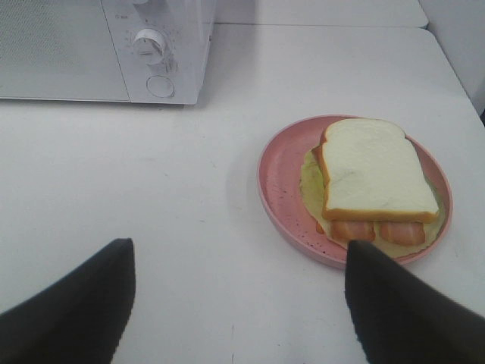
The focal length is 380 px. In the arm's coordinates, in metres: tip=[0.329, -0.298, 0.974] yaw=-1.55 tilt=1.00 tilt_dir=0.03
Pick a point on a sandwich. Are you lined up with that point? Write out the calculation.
Sandwich: at (375, 174)
Going straight down, the gripper lands: below the picture
Error right in the picture ≈ 0.142 m
Error up in the picture ≈ 0.180 m
Picture right, in the arm's axes = (cos(yaw), sin(yaw)) = (cos(-1.55), sin(-1.55)) = (0.021, -1.000)
Picture up, in the arm's axes = (-sin(yaw), cos(yaw)) = (1.000, 0.021)
Move = error right * picture right + error up * picture up = 0.142 * (0.021, -1.000) + 0.180 * (1.000, 0.021) = (0.183, -0.138) m
Target = tip + move = (0.329, -0.298) + (0.183, -0.138) = (0.512, -0.436) m
Length of the move = sqrt(0.183^2 + (-0.138)^2) = 0.229 m
Lined up (within 0.02 m)? 0.229 >= 0.02, so no
